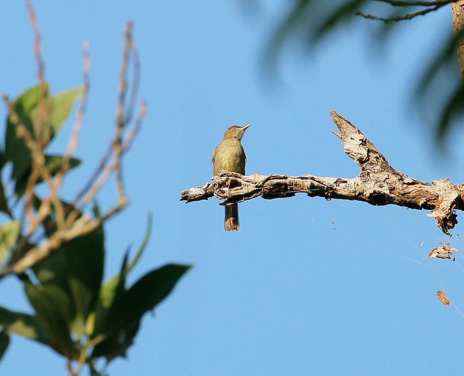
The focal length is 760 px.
The estimated depth of the green leaf at column 117, row 284 from the camera is 0.915 meters.
